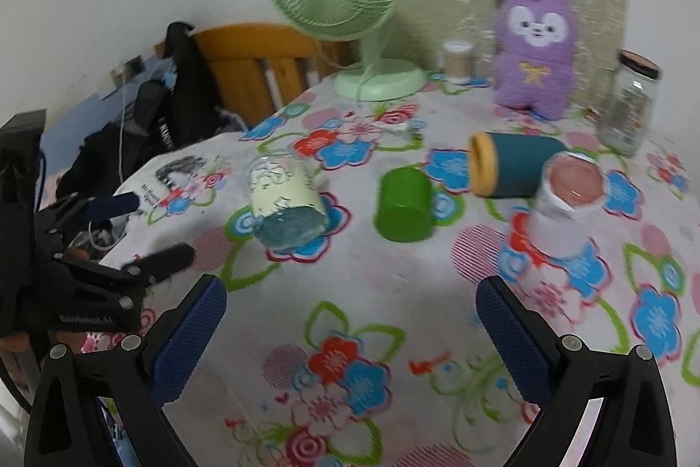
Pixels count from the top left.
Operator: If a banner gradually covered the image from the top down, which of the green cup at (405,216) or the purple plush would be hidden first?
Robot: the purple plush
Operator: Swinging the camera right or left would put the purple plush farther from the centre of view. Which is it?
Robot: left
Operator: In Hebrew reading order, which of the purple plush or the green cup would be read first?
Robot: the purple plush
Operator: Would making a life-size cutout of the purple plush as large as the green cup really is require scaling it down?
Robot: yes
